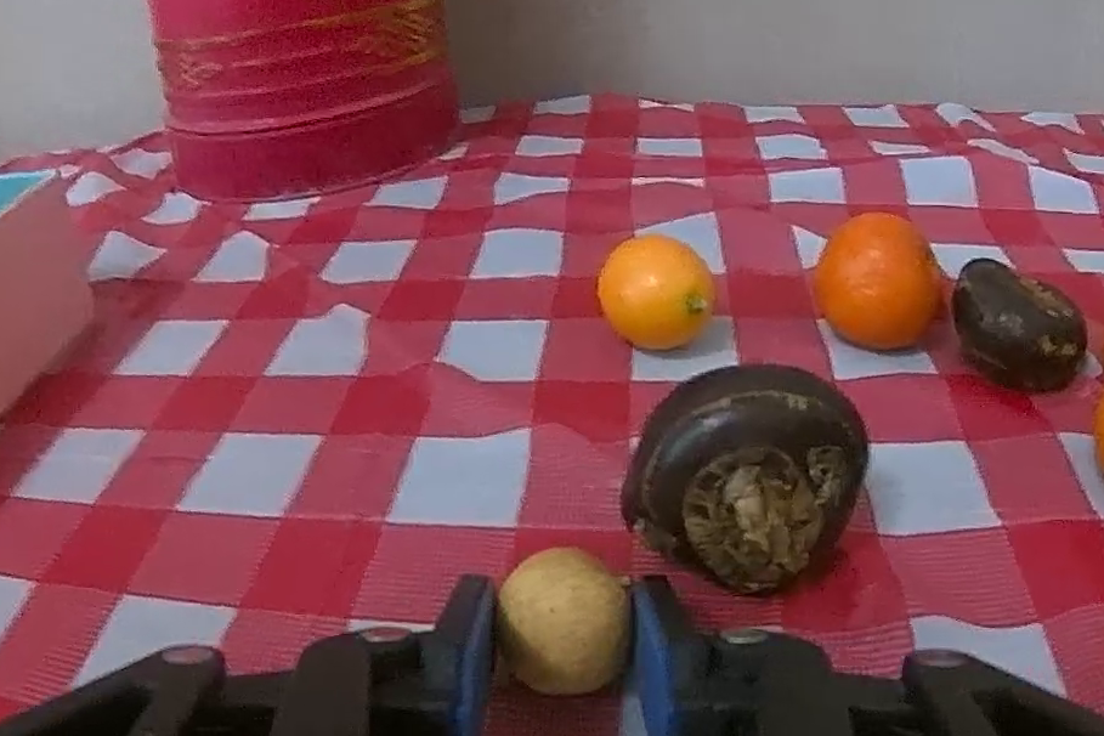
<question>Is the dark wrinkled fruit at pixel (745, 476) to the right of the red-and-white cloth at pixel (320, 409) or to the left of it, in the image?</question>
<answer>right</answer>
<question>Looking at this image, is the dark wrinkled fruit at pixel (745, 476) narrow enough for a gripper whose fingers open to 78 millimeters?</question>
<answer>yes</answer>
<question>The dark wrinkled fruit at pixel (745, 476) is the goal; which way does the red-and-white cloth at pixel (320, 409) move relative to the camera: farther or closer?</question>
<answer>closer</answer>
